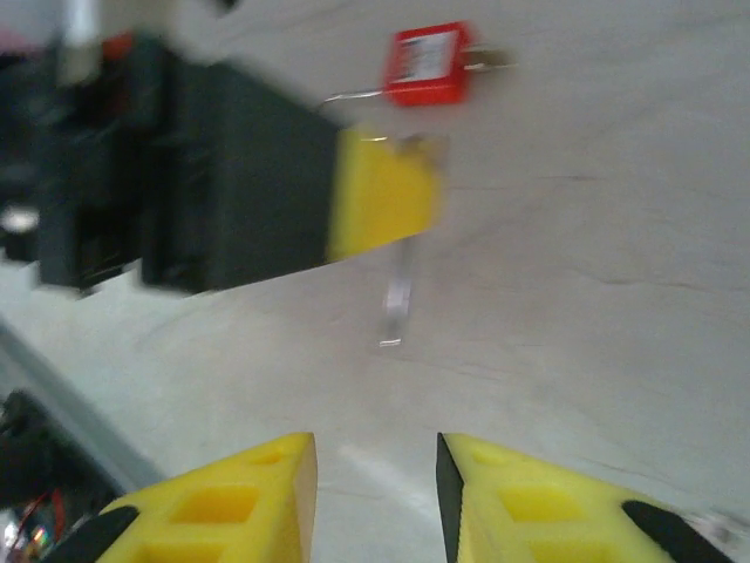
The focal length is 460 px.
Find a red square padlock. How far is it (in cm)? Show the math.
Location: (425, 73)
Edges: (428, 27), (428, 103)
Span in pixels = 103 − 27 = 76 px
True span ≈ 4.1 cm
Depth = focal length × true span / span in pixels = 460 × 4.1 / 76 = 24.8 cm
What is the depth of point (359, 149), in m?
0.116
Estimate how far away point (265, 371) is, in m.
0.311
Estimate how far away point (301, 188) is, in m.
0.116
